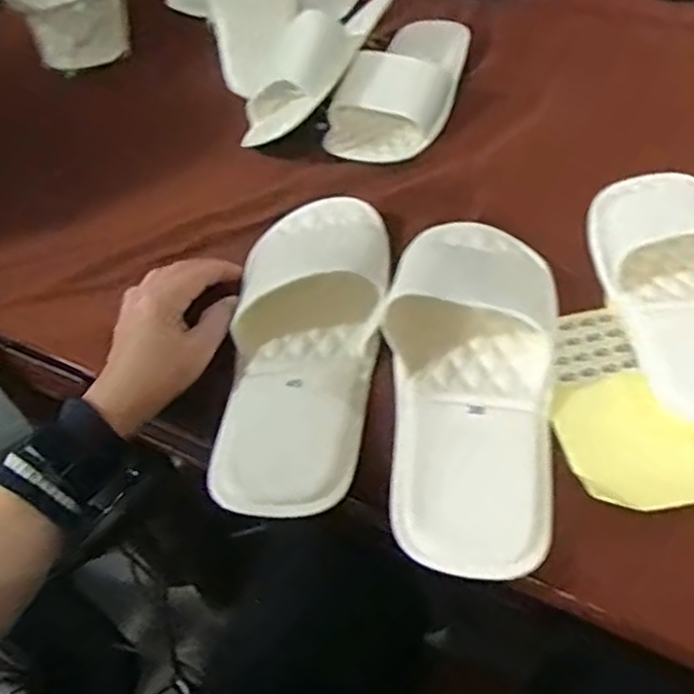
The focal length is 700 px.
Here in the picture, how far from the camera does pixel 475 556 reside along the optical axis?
388 millimetres

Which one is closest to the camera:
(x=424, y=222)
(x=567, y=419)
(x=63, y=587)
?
(x=567, y=419)

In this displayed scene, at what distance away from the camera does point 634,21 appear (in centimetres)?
74.0

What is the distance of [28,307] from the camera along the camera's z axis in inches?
25.33

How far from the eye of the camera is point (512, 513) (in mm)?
401

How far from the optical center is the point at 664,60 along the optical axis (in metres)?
0.717

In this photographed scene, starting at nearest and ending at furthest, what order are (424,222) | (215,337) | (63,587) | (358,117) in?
1. (215,337)
2. (424,222)
3. (358,117)
4. (63,587)

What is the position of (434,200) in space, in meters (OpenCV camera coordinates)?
(0.075, -0.126, 0.602)

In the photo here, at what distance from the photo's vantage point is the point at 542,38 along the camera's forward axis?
0.729 meters

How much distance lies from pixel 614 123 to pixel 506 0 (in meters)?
0.213

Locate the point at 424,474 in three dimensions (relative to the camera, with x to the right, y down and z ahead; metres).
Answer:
(0.046, 0.076, 0.416)

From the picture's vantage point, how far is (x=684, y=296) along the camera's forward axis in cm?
48.5

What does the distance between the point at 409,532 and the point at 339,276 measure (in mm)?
181

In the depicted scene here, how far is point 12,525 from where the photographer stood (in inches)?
16.91

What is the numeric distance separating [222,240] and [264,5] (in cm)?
25.4

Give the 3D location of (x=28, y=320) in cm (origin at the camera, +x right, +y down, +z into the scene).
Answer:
(-29.9, -2.5, 65.6)

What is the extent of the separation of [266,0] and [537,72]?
0.279 metres

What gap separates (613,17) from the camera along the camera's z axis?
74.4cm

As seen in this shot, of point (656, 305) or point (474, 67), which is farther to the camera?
point (474, 67)

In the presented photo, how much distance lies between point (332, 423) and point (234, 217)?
0.817ft

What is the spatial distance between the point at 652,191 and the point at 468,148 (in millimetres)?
173

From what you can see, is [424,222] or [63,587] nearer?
[424,222]

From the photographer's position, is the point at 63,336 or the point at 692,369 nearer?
the point at 692,369
